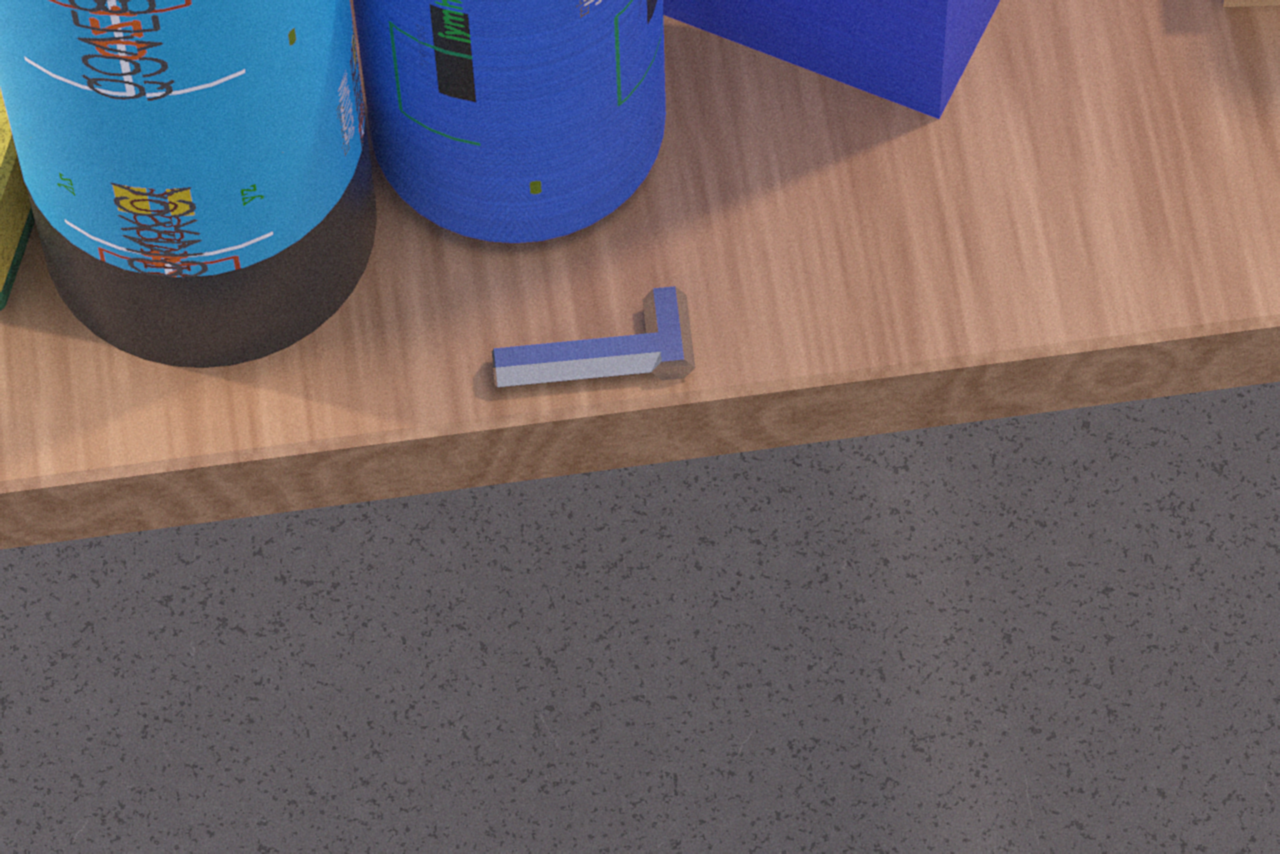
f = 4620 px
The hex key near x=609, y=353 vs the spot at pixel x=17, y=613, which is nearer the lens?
the hex key near x=609, y=353

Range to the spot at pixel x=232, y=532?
1.84 m

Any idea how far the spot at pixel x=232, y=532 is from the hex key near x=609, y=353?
0.84 m

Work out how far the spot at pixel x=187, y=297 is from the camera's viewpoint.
1.00 m

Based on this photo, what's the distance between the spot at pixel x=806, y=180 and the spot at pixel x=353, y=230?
0.11 m

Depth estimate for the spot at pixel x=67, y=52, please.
0.92 m

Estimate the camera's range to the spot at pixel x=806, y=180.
1.05 m

